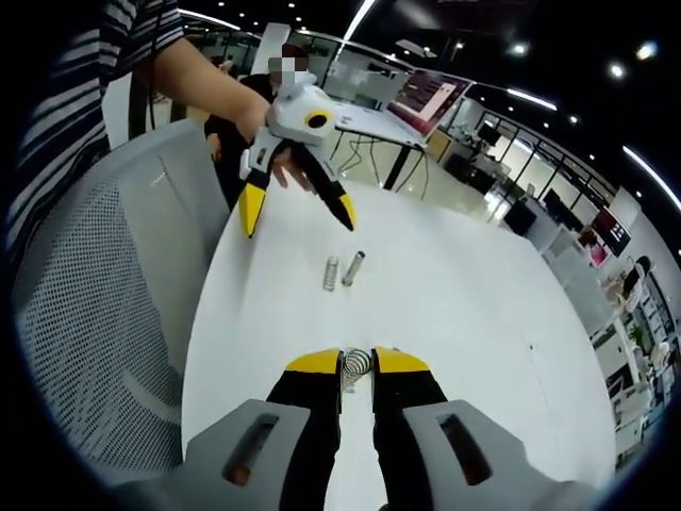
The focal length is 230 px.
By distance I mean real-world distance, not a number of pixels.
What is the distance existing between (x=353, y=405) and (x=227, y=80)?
0.423m

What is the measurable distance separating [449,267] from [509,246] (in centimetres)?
45.3

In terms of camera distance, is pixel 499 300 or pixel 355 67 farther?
pixel 355 67

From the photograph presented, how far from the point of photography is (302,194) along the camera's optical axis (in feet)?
1.483

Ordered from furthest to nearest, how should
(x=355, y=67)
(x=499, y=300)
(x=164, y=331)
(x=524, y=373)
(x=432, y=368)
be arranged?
(x=355, y=67) > (x=499, y=300) > (x=524, y=373) > (x=432, y=368) > (x=164, y=331)

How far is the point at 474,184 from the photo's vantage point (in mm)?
4402

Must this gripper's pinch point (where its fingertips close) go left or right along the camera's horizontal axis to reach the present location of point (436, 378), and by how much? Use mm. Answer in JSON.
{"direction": "right", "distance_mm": 110}

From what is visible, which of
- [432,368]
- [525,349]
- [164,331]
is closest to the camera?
[164,331]

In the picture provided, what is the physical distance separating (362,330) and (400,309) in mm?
75

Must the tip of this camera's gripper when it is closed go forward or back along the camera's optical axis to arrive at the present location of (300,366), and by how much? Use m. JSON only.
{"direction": "back", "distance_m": 0.039}

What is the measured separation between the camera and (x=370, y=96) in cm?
439.4

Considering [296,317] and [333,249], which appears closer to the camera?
[296,317]

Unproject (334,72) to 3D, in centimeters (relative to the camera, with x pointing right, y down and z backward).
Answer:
(-34.5, -428.8, -409.6)

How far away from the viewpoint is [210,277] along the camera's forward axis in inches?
9.79

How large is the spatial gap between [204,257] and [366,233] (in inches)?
11.18

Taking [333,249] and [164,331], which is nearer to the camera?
[164,331]

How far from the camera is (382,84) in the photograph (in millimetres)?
4230

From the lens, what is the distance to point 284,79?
187 millimetres

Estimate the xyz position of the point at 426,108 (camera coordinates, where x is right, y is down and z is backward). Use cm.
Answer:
(22.9, -43.2, -54.2)

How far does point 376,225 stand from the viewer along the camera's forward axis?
0.456m

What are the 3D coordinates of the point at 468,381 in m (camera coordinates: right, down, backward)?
(0.170, 0.183, -0.251)

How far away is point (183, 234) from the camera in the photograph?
23.0 centimetres

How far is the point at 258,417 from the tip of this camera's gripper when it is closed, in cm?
8.2

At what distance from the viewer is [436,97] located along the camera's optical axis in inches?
20.03

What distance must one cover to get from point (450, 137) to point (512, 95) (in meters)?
2.209

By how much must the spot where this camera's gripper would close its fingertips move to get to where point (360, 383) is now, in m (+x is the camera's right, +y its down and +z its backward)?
(0.008, 0.081, -0.092)

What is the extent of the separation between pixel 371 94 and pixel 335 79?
94.8 centimetres
